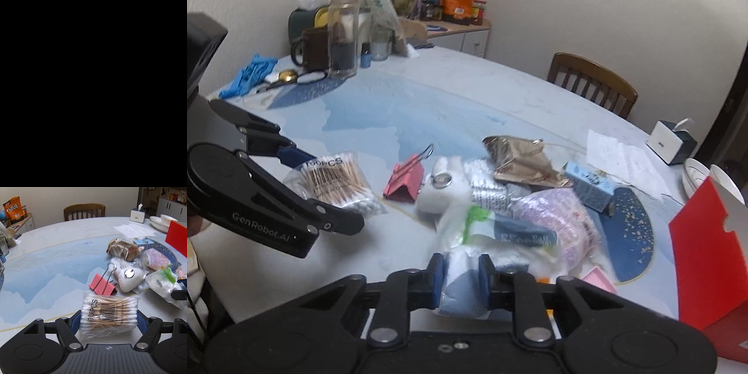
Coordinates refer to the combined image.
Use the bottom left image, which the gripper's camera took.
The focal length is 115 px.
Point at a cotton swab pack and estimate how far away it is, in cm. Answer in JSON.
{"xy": [109, 314], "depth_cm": 13.4}
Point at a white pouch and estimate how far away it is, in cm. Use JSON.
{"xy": [127, 278], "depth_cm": 20.9}
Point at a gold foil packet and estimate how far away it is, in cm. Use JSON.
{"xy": [122, 250], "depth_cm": 28.9}
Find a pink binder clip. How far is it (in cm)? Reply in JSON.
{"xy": [102, 286], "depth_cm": 22.2}
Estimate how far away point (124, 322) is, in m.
0.128
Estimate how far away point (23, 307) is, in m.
0.192
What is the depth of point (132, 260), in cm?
28.0
